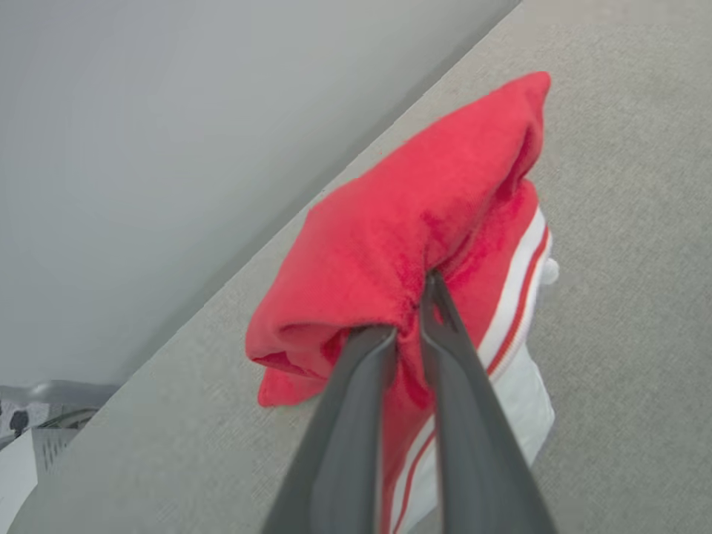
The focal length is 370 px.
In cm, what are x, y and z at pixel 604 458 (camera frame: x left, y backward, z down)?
(-16.2, -22.1, 12.6)

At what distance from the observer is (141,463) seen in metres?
0.320

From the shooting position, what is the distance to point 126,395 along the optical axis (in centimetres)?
35.9

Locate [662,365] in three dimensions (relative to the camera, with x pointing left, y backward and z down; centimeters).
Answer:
(-21.2, -22.8, 6.9)

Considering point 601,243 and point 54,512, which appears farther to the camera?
point 54,512

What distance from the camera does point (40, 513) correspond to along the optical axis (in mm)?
341

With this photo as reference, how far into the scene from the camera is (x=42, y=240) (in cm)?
44.0

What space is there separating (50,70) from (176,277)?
32.3cm

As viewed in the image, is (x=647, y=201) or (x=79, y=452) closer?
(x=647, y=201)

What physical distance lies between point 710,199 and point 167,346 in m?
0.495

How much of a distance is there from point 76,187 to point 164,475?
320 millimetres

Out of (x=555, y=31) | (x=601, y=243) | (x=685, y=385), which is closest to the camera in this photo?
(x=685, y=385)

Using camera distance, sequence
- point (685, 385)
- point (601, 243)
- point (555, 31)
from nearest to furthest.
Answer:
1. point (685, 385)
2. point (601, 243)
3. point (555, 31)

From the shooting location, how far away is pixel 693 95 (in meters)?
0.295

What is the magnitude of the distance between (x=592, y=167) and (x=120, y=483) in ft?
1.589

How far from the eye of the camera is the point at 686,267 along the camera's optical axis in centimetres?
24.5

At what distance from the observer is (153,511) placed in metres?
0.299

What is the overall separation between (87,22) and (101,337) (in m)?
0.440

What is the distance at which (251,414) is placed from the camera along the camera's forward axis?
30.3 cm

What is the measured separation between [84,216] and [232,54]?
0.257 metres

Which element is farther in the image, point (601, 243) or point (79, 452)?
point (79, 452)

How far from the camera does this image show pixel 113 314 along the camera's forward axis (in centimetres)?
57.4

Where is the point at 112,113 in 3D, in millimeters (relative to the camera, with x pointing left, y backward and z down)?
(254, -395, -161)
